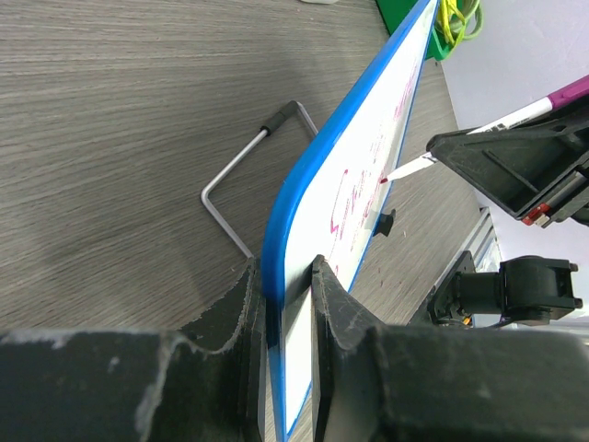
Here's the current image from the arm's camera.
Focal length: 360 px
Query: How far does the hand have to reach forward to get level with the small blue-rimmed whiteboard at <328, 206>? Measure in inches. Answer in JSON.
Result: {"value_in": 0.5}
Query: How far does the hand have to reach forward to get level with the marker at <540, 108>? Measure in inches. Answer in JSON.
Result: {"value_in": 5.5}
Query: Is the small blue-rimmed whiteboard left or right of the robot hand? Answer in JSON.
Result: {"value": "right"}
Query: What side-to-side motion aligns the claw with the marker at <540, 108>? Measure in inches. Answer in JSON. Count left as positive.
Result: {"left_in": -7.0}
